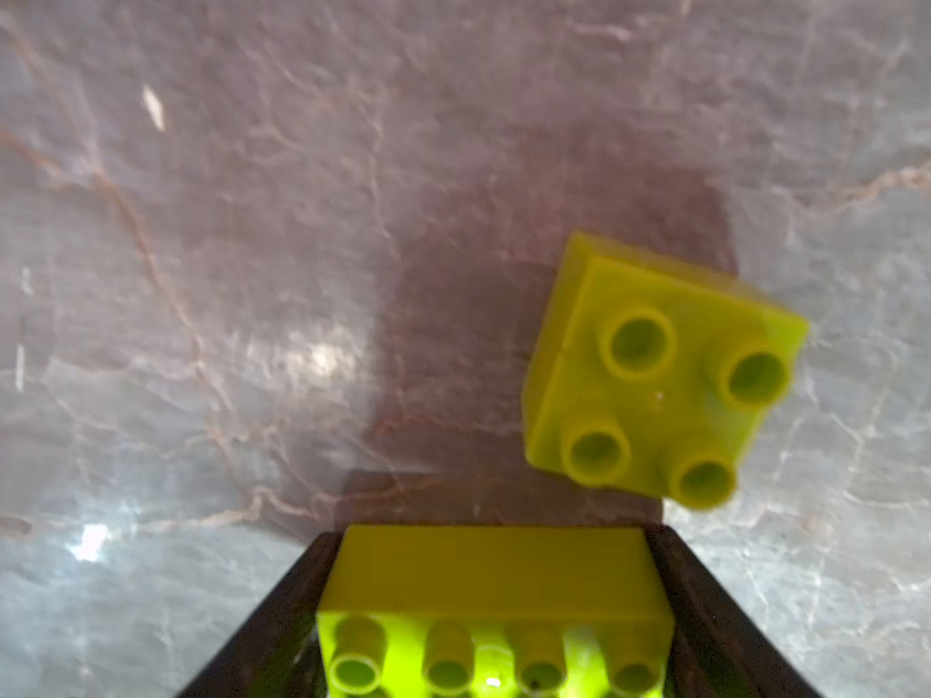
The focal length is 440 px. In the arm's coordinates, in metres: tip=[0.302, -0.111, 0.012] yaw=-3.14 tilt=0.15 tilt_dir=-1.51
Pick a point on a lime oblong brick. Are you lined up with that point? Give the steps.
Lime oblong brick: pixel (494, 600)
Where the gripper would land: (493, 551)
Offset right in the image: about 0.000 m
Offset up in the image: about 0.006 m, ignoring height (the point only appears below the landing spot because of the viewpoint)
Image right, in the arm's axes = (cos(yaw), sin(yaw)) = (cos(-3.14), sin(-3.14)) = (-1.000, -0.002)
Image up, in the arm's axes = (-sin(yaw), cos(yaw)) = (0.002, -1.000)
Move = offset right * image right + offset up * image up = 0.000 * (-1.000, -0.002) + 0.006 * (0.002, -1.000) = (0.000, -0.006) m
Goal = tip + move = (0.302, -0.111) + (0.000, -0.006) = (0.302, -0.117) m
Distance to move = sqrt(0.000^2 + (-0.006)^2) = 0.006 m
Lined up (within 0.02 m)? 0.006 < 0.02, so yes
